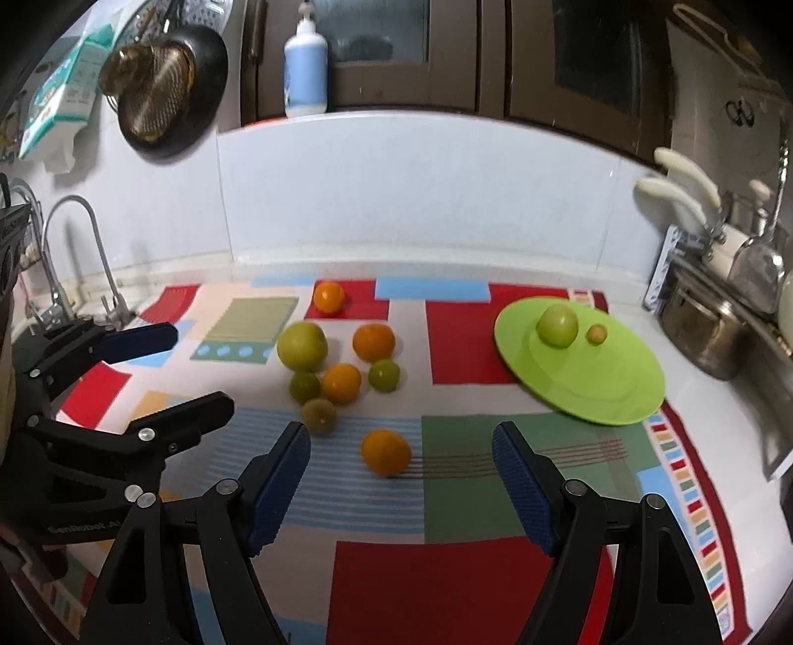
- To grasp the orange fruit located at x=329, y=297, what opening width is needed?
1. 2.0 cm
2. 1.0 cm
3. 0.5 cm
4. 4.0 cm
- 4. 4.0 cm
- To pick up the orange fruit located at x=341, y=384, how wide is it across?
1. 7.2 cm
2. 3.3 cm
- 2. 3.3 cm
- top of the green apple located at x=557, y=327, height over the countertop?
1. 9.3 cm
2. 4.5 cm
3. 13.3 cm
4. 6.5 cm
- 2. 4.5 cm
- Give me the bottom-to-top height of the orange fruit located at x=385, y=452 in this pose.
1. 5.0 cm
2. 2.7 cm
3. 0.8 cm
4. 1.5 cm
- 2. 2.7 cm
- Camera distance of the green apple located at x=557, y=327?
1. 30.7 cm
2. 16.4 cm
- 1. 30.7 cm
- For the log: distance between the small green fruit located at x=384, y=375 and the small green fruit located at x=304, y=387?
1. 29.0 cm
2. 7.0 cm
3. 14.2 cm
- 2. 7.0 cm
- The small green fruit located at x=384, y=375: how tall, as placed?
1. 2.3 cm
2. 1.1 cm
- 1. 2.3 cm
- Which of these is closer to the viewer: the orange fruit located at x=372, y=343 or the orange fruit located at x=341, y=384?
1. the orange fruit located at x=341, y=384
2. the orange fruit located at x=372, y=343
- 1. the orange fruit located at x=341, y=384
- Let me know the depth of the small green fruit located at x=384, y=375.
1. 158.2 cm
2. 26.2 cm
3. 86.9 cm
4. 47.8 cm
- 2. 26.2 cm
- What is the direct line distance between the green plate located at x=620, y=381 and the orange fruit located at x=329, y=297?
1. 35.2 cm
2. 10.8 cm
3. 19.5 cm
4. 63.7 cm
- 1. 35.2 cm
